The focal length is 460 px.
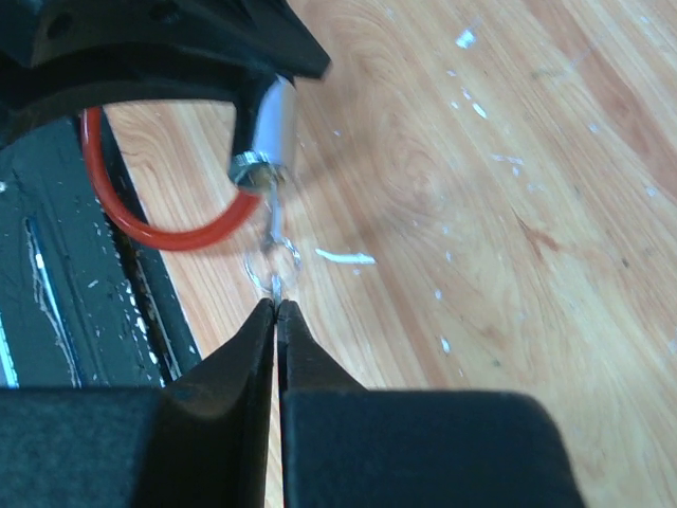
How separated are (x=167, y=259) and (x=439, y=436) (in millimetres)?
286

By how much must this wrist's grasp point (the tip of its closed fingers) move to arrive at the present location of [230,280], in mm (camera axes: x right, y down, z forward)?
(-48, -2, 131)

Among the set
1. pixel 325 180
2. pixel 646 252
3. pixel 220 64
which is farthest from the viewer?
pixel 325 180

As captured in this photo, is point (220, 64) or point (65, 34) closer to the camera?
point (65, 34)

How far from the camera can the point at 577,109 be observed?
23.6 centimetres

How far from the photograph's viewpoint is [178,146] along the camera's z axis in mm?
297

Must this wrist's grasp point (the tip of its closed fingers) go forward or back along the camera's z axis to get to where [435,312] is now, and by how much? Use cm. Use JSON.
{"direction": "forward", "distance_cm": 9.8}

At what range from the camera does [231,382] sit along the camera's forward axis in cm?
7.9

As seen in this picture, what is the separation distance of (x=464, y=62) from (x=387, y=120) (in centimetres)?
5.0

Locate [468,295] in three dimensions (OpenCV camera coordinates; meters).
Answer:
(0.067, 0.022, 0.243)

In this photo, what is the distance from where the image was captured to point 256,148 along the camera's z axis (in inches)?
6.12

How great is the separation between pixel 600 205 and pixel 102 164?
30.1 cm

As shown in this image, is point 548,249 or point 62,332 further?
point 62,332

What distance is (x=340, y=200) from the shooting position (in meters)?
0.265

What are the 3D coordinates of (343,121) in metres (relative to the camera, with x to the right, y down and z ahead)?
(0.002, -0.078, 0.268)

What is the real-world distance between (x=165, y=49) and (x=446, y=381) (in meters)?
0.202

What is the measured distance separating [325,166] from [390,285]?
0.079 metres

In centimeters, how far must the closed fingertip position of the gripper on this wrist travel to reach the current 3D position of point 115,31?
9.5

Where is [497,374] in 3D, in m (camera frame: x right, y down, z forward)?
(0.079, 0.060, 0.236)

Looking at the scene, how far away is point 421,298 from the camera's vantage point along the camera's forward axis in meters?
0.249

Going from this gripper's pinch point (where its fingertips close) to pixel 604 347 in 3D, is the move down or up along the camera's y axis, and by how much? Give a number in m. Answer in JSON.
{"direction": "down", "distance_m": 0.025}

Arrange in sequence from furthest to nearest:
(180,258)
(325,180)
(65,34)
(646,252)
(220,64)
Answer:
(180,258) > (325,180) > (646,252) > (220,64) > (65,34)

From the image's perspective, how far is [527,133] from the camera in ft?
0.793

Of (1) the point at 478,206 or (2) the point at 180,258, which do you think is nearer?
(1) the point at 478,206

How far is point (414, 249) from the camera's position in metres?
0.252

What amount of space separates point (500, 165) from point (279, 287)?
139 millimetres

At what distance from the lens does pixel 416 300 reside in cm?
24.9
